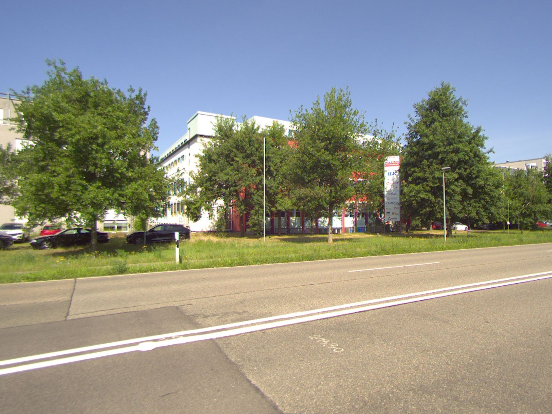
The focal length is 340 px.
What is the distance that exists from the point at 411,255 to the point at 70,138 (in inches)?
573

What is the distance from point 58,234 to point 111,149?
11092mm

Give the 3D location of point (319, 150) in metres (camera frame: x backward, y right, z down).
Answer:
(-21.67, 2.80, -3.47)

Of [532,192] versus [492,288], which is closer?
[492,288]

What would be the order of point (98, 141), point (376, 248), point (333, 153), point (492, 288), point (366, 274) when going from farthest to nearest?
1. point (333, 153)
2. point (98, 141)
3. point (376, 248)
4. point (366, 274)
5. point (492, 288)

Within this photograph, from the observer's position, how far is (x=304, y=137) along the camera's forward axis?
877 inches

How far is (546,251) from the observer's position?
43.9 ft

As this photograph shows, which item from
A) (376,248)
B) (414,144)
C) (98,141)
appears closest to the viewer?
(376,248)

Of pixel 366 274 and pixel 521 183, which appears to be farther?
pixel 521 183

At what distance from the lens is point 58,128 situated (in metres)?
14.9

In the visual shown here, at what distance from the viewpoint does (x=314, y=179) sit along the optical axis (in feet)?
75.0

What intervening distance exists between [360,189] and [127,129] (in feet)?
46.9

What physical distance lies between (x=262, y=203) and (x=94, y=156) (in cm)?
2083

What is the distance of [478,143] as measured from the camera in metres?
30.7

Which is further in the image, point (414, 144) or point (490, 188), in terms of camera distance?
point (414, 144)

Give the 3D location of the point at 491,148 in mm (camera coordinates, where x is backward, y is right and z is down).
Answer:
(-31301, 20407, -5333)

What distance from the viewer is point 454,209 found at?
29505 mm

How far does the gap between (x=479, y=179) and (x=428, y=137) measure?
5.49m

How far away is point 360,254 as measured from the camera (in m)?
13.8

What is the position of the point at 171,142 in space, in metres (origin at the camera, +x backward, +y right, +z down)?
(-67.57, -20.29, -12.08)

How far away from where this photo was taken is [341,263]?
10.7 m

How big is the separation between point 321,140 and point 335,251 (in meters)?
10.2

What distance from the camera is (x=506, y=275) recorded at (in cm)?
780
